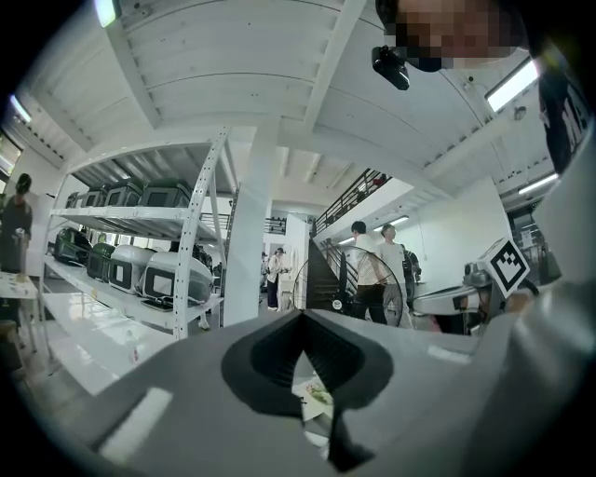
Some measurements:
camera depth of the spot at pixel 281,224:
22 feet.
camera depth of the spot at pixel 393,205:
8 feet.
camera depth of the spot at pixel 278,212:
22 feet.
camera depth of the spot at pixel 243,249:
3 feet.
